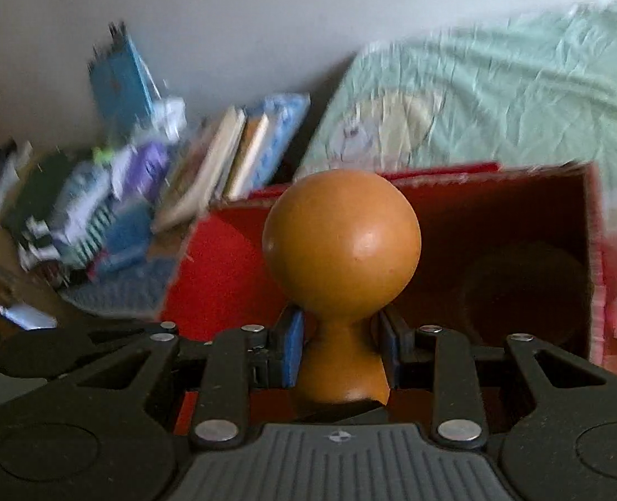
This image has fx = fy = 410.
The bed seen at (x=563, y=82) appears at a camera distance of 34.4 cm.
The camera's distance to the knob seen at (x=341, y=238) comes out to 11.2 cm.
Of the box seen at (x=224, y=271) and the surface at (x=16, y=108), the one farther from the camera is the surface at (x=16, y=108).
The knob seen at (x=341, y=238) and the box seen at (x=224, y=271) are 25.4 cm apart.
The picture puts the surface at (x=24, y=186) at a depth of 73.4 cm.
